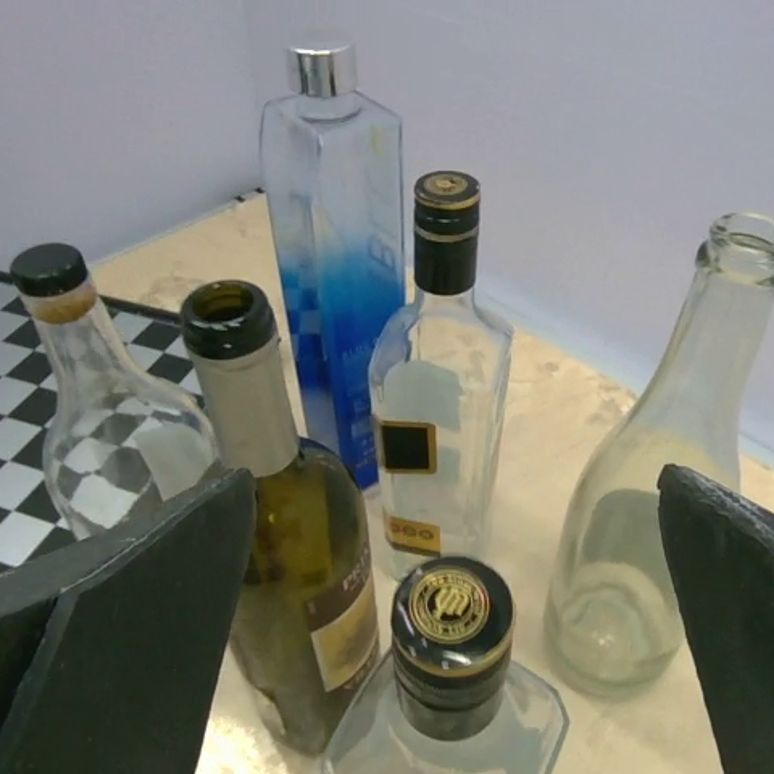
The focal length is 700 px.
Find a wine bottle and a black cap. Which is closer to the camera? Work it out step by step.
Wine bottle: at (307, 629), depth ≈ 29.4 cm
Black cap: at (226, 307), depth ≈ 22.2 cm
Comparison: 22.2 < 29.4
Closer to the camera: black cap
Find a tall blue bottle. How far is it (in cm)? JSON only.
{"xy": [329, 129], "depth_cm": 34.2}
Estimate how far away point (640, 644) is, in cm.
37.7
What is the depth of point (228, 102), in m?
0.82
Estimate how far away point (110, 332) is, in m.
0.33
